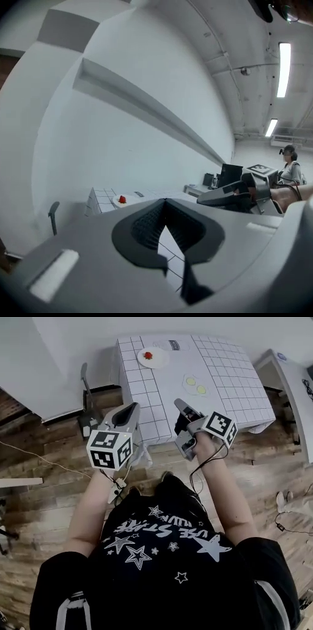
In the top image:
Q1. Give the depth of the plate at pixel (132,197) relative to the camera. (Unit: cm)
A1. 52.5

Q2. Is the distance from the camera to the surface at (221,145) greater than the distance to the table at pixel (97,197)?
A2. yes

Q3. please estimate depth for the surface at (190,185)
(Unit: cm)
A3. 121.8

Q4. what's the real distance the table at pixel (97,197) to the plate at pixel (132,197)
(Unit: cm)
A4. 19.5

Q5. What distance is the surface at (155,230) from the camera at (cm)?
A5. 8.3

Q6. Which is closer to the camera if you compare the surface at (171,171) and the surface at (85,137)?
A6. surface at (85,137)

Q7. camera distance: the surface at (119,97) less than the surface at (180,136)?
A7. yes

